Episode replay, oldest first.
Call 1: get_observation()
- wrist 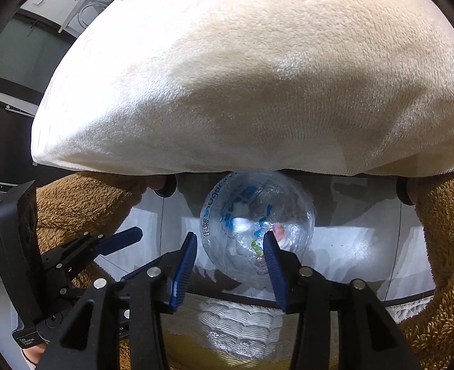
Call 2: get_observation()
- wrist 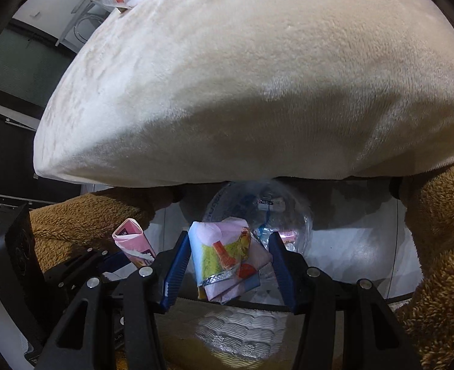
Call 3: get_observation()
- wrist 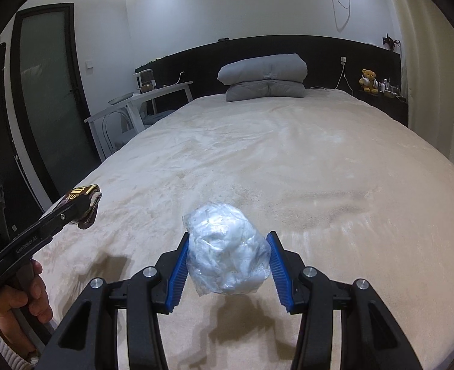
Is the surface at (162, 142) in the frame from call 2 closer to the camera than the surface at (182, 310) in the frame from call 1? yes
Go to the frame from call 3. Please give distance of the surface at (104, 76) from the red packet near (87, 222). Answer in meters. 1.942 m
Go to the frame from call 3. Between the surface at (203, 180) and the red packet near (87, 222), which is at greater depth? the surface at (203, 180)
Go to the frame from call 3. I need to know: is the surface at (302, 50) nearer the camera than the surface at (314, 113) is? no
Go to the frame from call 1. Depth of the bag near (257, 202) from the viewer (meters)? 0.500 m
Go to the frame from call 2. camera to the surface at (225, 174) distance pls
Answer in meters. 0.216 m
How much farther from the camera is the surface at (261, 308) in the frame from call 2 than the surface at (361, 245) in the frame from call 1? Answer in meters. 0.083 m
